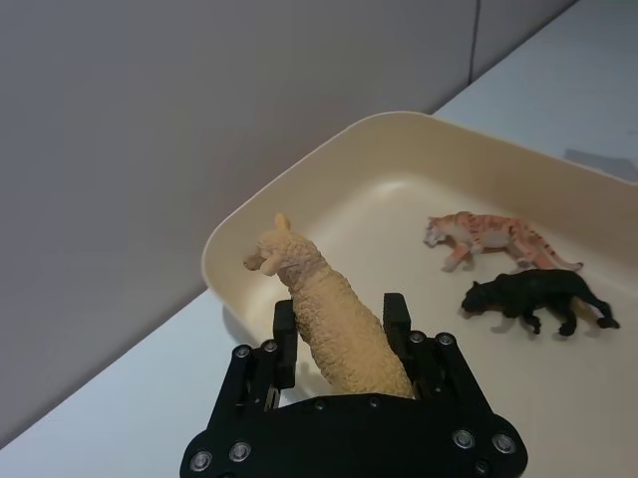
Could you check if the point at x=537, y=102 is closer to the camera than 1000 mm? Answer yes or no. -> Yes.
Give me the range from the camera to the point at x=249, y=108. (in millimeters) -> Approx. 306 mm.
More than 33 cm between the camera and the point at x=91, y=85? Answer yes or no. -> No.
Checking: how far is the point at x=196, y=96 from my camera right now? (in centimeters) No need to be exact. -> Approx. 27 cm.
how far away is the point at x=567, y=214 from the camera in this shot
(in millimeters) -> Approx. 306 mm.
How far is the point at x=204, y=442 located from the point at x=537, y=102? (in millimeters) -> Approx. 573 mm.
